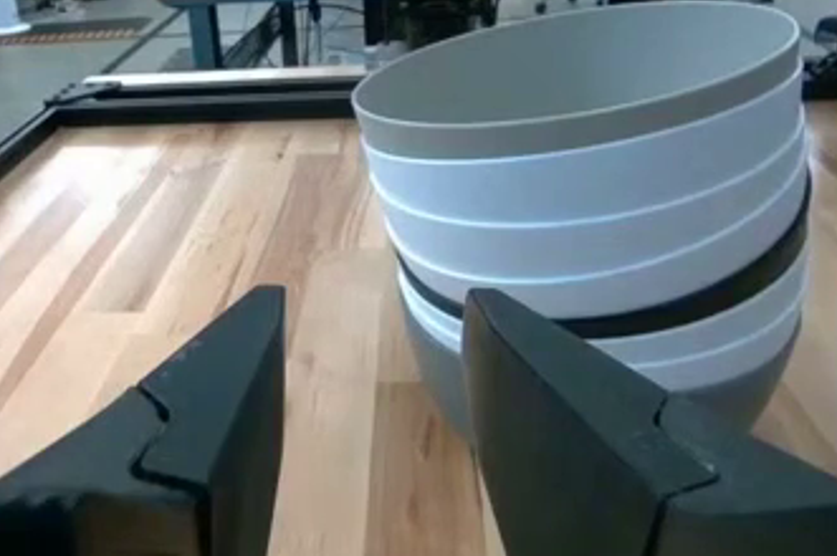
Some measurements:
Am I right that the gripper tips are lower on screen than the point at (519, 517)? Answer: no
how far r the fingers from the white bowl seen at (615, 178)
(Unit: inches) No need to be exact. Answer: 6 inches
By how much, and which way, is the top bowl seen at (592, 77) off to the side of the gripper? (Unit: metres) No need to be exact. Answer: right 0.11 metres
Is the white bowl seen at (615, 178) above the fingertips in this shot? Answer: yes
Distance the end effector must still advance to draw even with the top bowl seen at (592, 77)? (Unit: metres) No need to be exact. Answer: 0.26 metres
